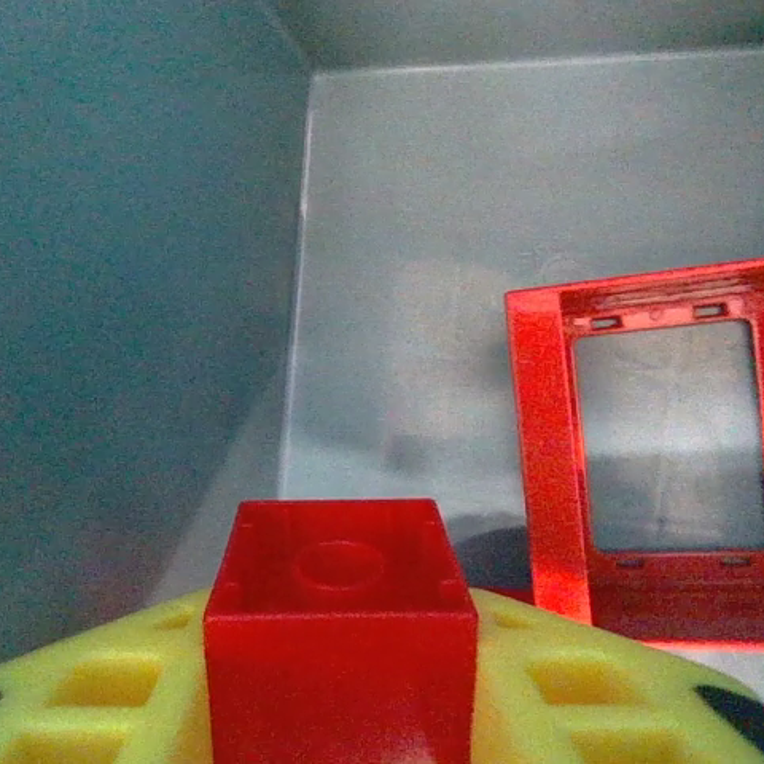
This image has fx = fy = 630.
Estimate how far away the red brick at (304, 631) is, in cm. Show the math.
Actual span ≈ 3.0 cm
Edges: (204, 631), (478, 631)
Span in pixels = 478 − 204 = 274 px
Distance from the camera = focal length × actual span / span in pixels = 630 × 3.0 / 274 = 6.9 cm
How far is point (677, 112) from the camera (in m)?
0.13
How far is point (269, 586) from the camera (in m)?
0.07
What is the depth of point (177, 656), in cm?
6.9
